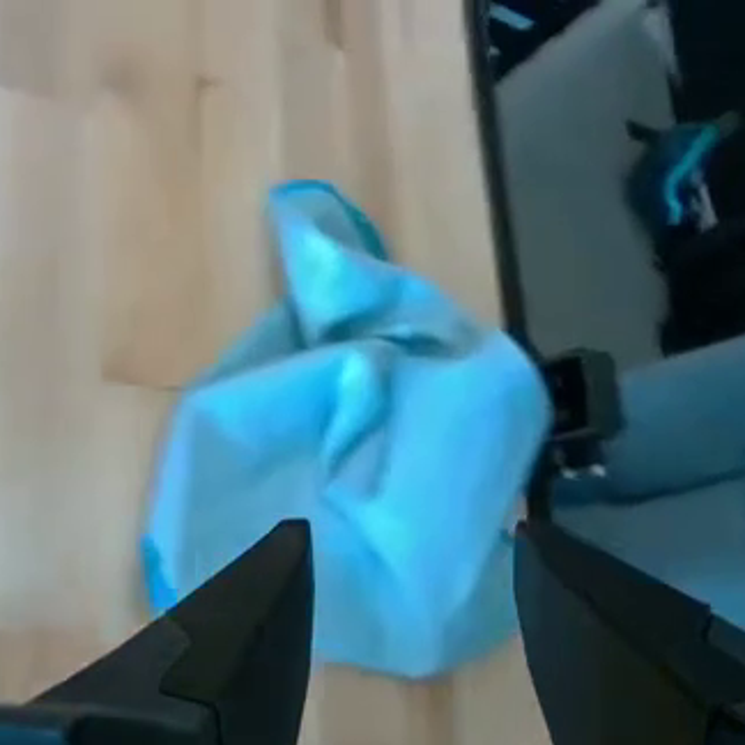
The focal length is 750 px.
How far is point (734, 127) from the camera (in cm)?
241.2
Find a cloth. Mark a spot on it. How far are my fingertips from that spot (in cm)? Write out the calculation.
Where the fingertips would meet: pixel (418, 551), depth ≈ 11.0 cm
Cloth: pixel (359, 424), depth ≈ 34.1 cm
Forward = object depth − fingertip depth = 34.1 − 11.0 = 23.1 cm
Right of the fingertips ≈ -0.5 cm
Down from the fingertips ≈ -1.8 cm
Straight-line distance = √(forward² + right² + down²) = √(23.1² + (-0.5)² + (-1.8)²) = 23.2 cm
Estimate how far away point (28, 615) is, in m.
0.27
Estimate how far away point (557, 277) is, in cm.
199.8
